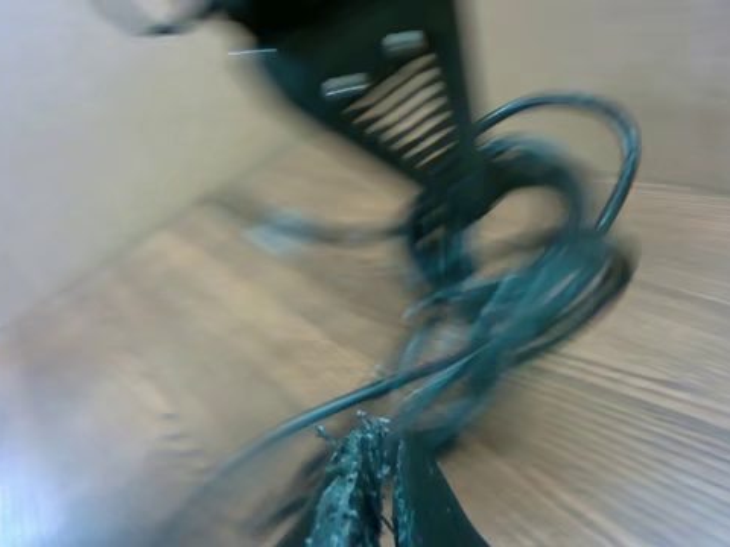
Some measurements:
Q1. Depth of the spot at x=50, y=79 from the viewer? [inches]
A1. 30.0

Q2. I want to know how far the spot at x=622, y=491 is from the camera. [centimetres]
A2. 31.2

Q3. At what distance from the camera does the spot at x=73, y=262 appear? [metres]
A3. 0.855

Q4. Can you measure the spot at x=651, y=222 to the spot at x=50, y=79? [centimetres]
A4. 84.8

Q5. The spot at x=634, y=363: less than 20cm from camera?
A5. No

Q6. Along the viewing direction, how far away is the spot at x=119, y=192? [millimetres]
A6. 868

